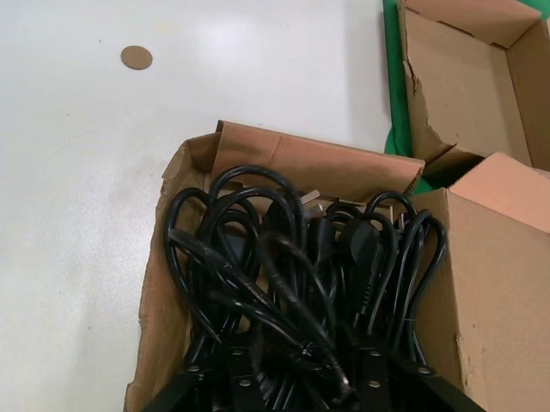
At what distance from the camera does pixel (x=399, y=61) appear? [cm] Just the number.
37.3

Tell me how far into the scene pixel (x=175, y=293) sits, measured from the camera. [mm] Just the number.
211

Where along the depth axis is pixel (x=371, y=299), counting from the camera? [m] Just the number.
0.236

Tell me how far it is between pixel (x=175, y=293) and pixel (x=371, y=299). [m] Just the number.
0.133

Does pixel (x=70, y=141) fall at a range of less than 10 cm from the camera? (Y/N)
N

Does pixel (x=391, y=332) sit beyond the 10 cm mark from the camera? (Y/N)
Y

